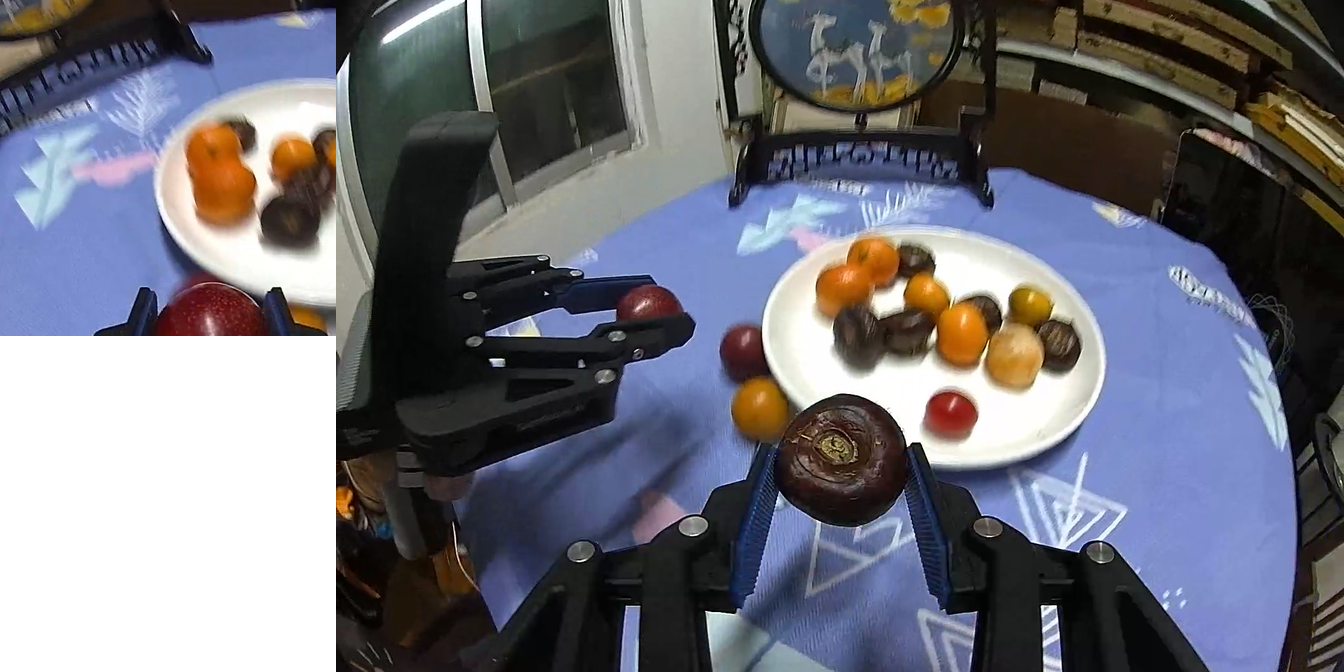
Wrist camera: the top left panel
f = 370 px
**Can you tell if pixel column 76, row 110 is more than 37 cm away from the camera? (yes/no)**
yes

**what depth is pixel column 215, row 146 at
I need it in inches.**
11.1

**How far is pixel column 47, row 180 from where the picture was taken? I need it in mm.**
384

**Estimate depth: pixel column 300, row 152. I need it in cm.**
26.7

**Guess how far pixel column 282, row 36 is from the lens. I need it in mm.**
578

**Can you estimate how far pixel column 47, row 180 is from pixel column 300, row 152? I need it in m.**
0.261

